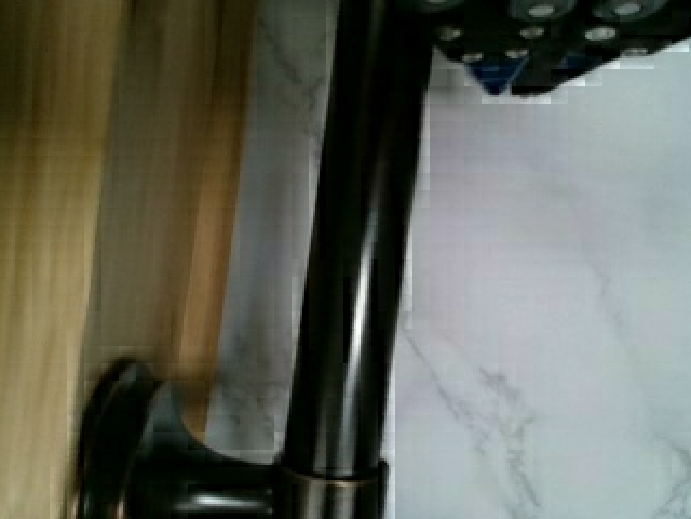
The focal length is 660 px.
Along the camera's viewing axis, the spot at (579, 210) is 0.221 m out.
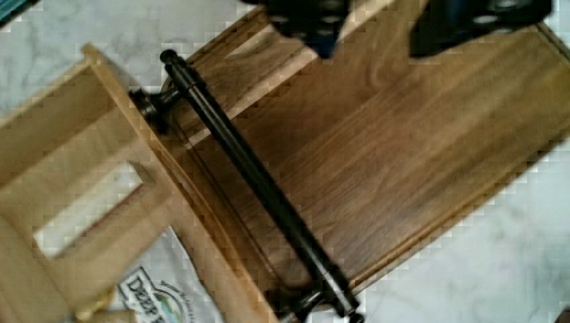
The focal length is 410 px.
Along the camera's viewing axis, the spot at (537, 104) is 0.424 m out.
